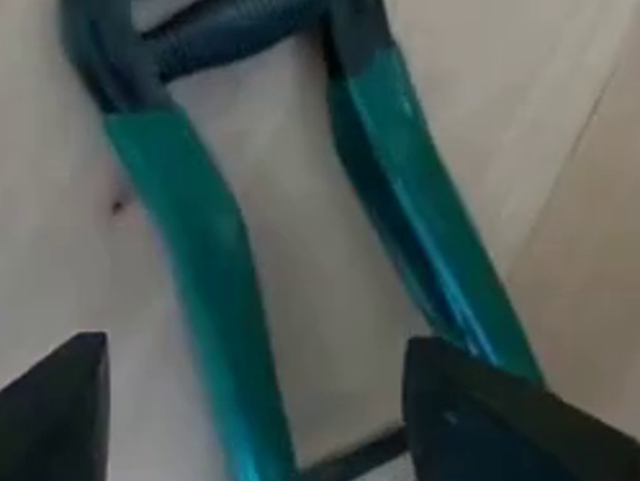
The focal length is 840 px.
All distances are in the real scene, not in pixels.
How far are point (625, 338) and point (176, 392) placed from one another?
0.081 meters

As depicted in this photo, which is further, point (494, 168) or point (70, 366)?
point (494, 168)

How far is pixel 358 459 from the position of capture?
0.141 m

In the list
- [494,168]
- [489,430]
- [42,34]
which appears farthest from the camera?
[494,168]

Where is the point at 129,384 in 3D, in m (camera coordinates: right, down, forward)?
(-0.030, 0.022, 0.126)

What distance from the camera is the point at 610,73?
148 mm

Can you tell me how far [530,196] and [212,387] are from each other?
0.063 m

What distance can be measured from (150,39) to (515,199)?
0.220 ft

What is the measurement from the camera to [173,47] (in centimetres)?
11.4

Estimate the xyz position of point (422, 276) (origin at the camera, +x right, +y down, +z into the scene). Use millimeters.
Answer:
(15, 5, 130)

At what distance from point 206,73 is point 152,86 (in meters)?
0.013

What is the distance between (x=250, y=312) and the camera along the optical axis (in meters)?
0.119

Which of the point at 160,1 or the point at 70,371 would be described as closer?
the point at 70,371

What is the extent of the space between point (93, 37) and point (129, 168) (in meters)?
0.019

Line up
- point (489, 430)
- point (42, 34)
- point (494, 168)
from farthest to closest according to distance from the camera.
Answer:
point (494, 168)
point (42, 34)
point (489, 430)

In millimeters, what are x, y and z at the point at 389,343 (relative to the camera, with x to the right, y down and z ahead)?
(11, 17, 140)

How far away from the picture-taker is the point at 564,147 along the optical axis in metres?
0.147

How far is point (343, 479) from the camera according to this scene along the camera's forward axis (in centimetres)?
14.1

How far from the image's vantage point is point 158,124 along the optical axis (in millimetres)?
113

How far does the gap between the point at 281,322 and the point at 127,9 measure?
54 mm

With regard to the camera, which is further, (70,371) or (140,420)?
(140,420)

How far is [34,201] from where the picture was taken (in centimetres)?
11.7

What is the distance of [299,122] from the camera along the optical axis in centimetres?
13.0
